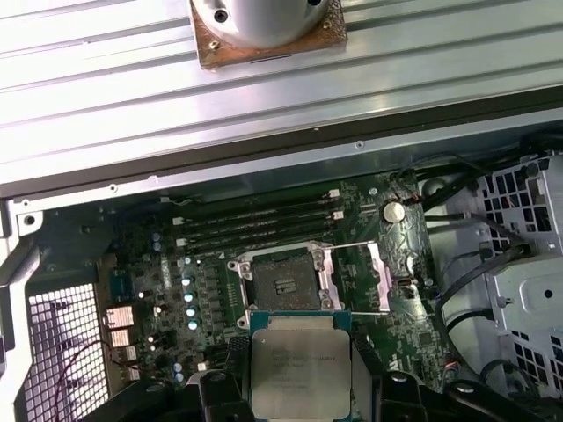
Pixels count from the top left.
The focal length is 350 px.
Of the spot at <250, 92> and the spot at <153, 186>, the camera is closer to the spot at <153, 186>.
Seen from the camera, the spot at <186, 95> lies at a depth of thirty-seven centimetres.
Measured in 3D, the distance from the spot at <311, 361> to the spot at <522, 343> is twenty-eight centimetres.
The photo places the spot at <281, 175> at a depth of twenty-seven centimetres.
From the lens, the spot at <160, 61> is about thirty-seven centimetres away.
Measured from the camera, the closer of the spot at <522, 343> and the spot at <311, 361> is the spot at <311, 361>.
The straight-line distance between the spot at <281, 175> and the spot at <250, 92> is fourteen centimetres.
